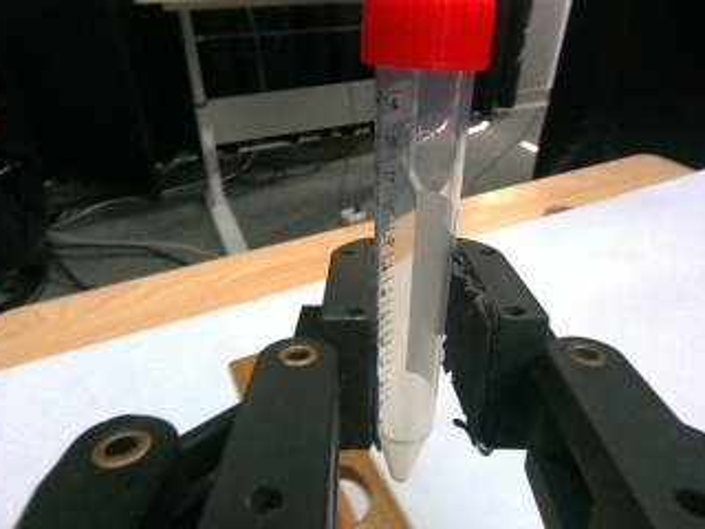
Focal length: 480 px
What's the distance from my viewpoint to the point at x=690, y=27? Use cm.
Its depth is about 103.1 centimetres.
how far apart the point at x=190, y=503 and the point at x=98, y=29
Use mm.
About 1552 millimetres.
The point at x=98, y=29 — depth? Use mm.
The camera is 1300 millimetres from the point at x=98, y=29.
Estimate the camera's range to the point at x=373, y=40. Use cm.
6.7 centimetres from the camera.
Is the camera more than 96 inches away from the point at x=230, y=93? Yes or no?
No
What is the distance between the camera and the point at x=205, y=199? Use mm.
That's 1800 millimetres.
